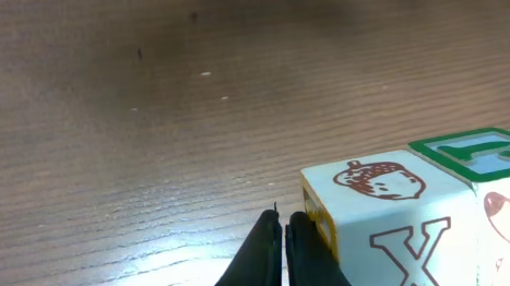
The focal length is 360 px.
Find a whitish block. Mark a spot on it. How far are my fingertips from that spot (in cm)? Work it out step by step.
Where the fingertips would meet: at (283, 230), depth ~ 9.5 cm
Whitish block: at (389, 207), depth ~ 7.5 cm
Forward = object depth - fingertip depth = 7.5 - 9.5 = -2.0 cm
Right of the fingertips ~ 2.3 cm
Down from the fingertips ~ -1.2 cm
Straight-line distance = sqrt(forward**2 + right**2 + down**2) = sqrt((-2.0)**2 + 2.3**2 + (-1.2)**2) = 3.3 cm
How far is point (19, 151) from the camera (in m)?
0.180
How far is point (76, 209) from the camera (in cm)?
18.5
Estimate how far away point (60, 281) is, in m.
0.180
